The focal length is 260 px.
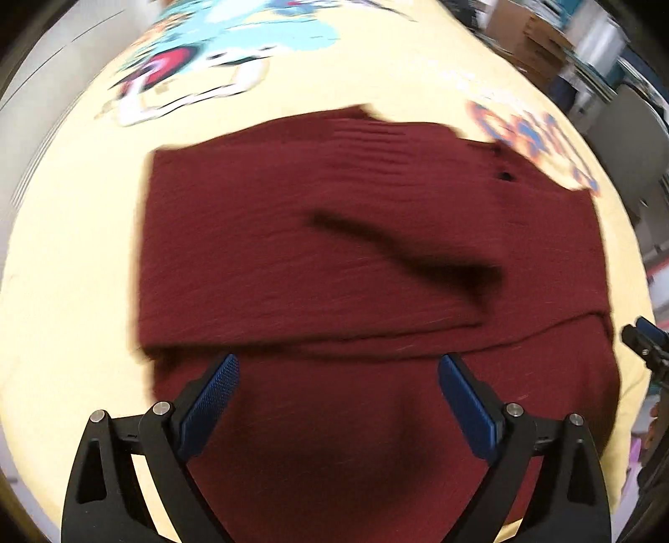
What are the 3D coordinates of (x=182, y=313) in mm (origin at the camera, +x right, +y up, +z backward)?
(-96, -20, -138)

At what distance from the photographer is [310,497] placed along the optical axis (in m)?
0.126

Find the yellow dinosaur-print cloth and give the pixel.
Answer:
(75, 259)

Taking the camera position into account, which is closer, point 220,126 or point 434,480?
point 434,480

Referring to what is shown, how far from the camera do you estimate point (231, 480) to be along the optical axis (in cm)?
12.2

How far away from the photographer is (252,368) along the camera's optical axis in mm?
147

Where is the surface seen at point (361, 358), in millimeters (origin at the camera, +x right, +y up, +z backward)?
(16, -49, -157)

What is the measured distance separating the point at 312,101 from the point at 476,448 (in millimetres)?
317

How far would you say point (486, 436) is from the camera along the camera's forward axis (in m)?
0.060

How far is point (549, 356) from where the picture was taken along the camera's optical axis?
169 millimetres

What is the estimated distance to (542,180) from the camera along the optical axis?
229mm

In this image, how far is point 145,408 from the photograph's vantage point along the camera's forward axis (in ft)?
0.439

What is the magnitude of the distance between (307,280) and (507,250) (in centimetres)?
17.5

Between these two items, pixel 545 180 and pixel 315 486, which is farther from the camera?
pixel 545 180

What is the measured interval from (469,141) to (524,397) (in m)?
0.265

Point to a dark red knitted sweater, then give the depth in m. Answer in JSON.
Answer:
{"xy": [334, 250], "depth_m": 0.162}

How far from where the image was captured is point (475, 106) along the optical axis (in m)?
0.278

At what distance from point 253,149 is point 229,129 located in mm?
66
